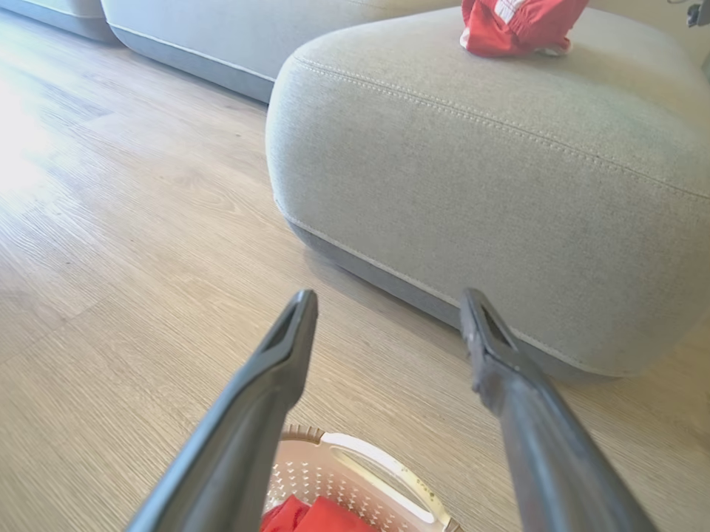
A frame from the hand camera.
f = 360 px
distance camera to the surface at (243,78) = 102.0 centimetres
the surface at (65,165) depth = 82.0 centimetres
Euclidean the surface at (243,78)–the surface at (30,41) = 96.5 centimetres
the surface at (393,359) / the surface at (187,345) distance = 28.6 centimetres
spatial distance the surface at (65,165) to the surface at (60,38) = 96.5 centimetres
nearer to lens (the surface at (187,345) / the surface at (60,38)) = the surface at (187,345)
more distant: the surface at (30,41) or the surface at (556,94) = the surface at (30,41)
